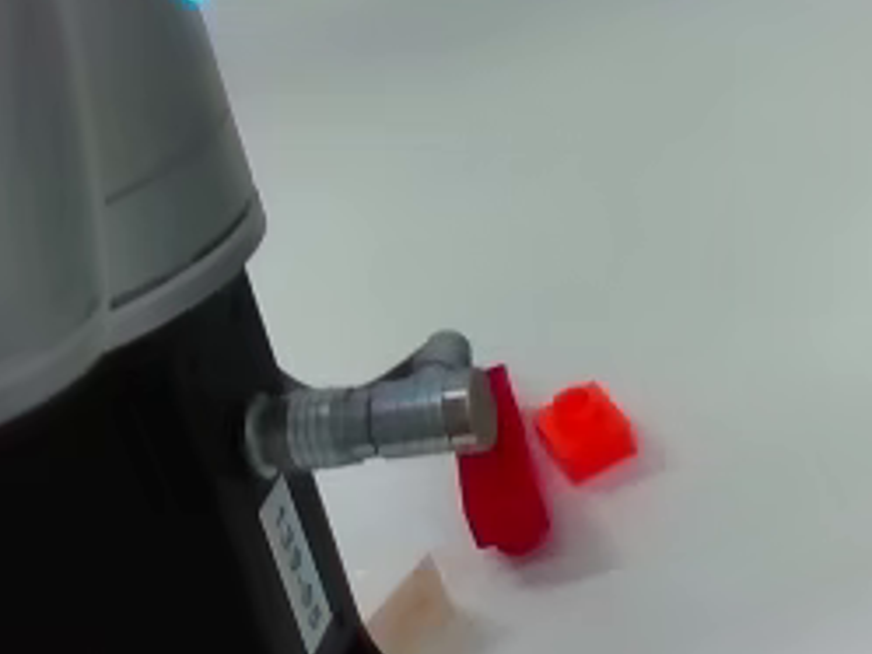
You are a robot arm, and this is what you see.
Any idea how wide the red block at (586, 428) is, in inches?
0.7 in.

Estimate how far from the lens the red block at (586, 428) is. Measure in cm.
42.6 cm.

